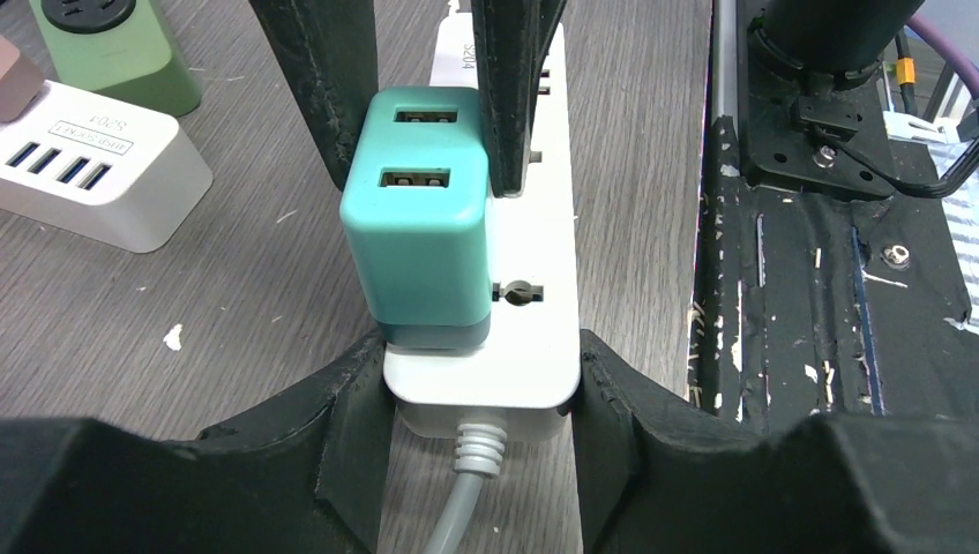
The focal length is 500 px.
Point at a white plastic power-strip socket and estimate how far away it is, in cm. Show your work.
Location: (106, 178)
Edge pixels: (79, 234), (122, 103)
Apparent size = sqrt((122 - 79)**2 + (234 - 103)**2) = 138 px
True size ~ 5.5 cm
Distance = focal length * true size / apparent size = 500 * 5.5 / 138 = 19.9 cm
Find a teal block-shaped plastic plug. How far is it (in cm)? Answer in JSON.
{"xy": [117, 57], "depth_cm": 21.3}
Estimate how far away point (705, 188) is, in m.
0.241
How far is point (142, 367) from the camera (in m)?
0.179
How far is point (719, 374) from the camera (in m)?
0.190
